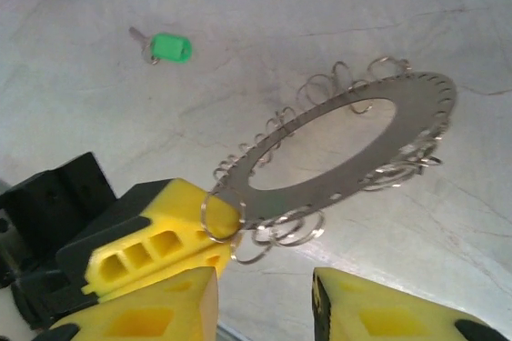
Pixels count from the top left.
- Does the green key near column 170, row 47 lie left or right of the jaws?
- Left
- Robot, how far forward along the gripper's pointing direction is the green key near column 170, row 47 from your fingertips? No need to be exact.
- 10in
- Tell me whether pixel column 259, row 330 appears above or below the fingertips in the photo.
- Below
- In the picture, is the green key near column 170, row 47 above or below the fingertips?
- Above
